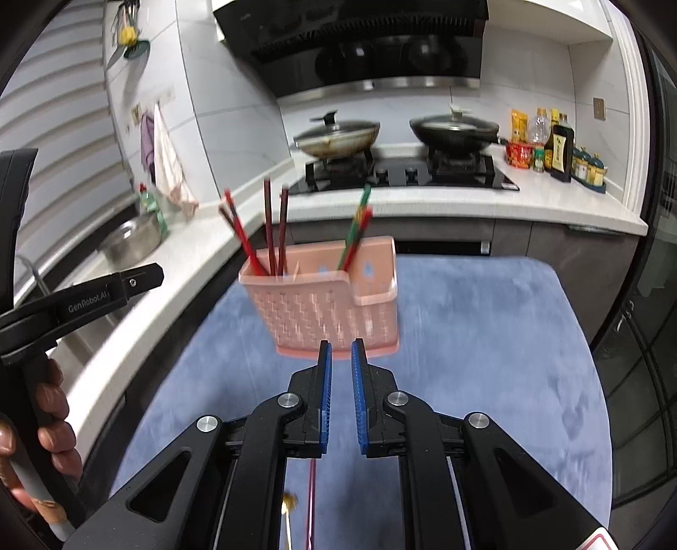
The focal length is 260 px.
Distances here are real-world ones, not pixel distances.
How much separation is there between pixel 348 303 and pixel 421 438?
9.45 inches

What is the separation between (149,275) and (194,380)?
29.3cm

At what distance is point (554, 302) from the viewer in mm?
351

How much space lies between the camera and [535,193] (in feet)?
1.93

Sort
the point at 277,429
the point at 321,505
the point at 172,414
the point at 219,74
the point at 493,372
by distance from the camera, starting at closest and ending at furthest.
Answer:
the point at 277,429, the point at 321,505, the point at 493,372, the point at 172,414, the point at 219,74

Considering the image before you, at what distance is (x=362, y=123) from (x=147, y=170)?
0.79 m

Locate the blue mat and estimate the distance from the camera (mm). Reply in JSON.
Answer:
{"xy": [487, 339], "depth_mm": 338}

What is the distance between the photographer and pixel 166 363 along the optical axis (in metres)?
0.45

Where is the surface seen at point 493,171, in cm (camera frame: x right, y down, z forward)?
(50.5, -37.2, 70.3)

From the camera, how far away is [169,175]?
671mm

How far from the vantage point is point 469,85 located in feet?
2.43

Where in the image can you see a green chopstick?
(358, 220)

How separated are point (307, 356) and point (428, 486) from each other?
34.6cm

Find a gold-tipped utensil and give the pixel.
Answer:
(289, 508)

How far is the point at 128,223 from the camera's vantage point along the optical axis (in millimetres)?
735

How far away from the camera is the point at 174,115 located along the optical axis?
593 millimetres

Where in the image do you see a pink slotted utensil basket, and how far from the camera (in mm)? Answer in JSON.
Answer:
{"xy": [326, 305], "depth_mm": 305}

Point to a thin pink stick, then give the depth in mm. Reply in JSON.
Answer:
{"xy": [312, 499], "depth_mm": 215}

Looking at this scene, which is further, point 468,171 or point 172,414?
point 468,171

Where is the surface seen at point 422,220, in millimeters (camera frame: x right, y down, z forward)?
(220, -172, 664)

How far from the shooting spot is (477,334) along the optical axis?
0.35 metres
